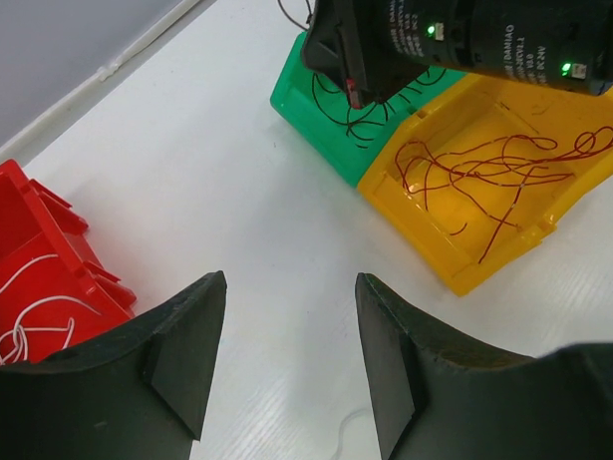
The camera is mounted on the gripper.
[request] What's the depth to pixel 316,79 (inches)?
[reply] Pixel 316,79 sits about 14.2 inches away.
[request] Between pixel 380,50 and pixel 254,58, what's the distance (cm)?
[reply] I get 25.8 centimetres.
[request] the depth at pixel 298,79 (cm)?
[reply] Maybe 34.1 centimetres.
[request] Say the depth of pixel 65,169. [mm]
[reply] Maybe 394 millimetres.
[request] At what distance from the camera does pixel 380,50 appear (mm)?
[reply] It's roughly 209 millimetres from the lens.
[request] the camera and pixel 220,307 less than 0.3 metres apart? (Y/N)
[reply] Y
